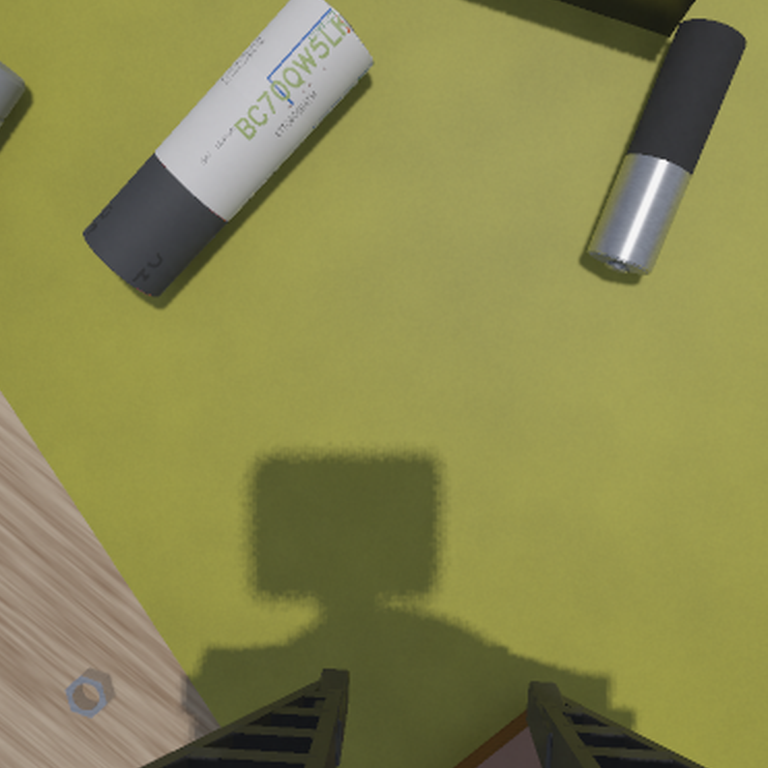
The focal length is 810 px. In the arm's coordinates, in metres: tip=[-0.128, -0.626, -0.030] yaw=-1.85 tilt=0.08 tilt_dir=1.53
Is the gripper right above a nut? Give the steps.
Nut: pixel (81, 700)
Going straight down, the gripper lands at: (444, 606)
Offset right in the picture ≈ -0.089 m
Offset up in the picture ≈ -0.032 m
Picture right, in the arm's axes = (cos(yaw), sin(yaw)) = (cos(-1.85), sin(-1.85)) = (-0.276, -0.961)
Picture up, in the arm's axes = (-sin(yaw), cos(yaw)) = (0.961, -0.276)
Move = offset right × picture right + offset up × picture up = -0.089 × (-0.276, -0.961) + (-0.032) × (0.961, -0.276) = (-0.006, 0.094) m
New position = tip + move = (-0.128, -0.626) + (-0.006, 0.094) = (-0.134, -0.532) m
Distance to move = √((-0.006)² + 0.094²) = 0.094 m
Lined up (within 0.02 m)? 0.094 ≥ 0.02, so no
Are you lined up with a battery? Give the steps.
Battery: pixel (667, 145)
Going straight down, the gripper lands at: (444, 606)
Offset right in the picture ≈ 0.039 m
Offset up in the picture ≈ 0.104 m
Picture right, in the arm's axes = (cos(yaw), sin(yaw)) = (cos(-1.85), sin(-1.85)) = (-0.276, -0.961)
Picture up, in the arm's axes = (-sin(yaw), cos(yaw)) = (0.961, -0.276)
Move = offset right × picture right + offset up × picture up = 0.039 × (-0.276, -0.961) + 0.104 × (0.961, -0.276) = (0.089, -0.066) m
New position = tip + move = (-0.128, -0.626) + (0.089, -0.066) = (-0.039, -0.692) m
Distance to move = √(0.089² + (-0.066)²) = 0.111 m
Lined up (within 0.02 m)? 0.111 ≥ 0.02, so no
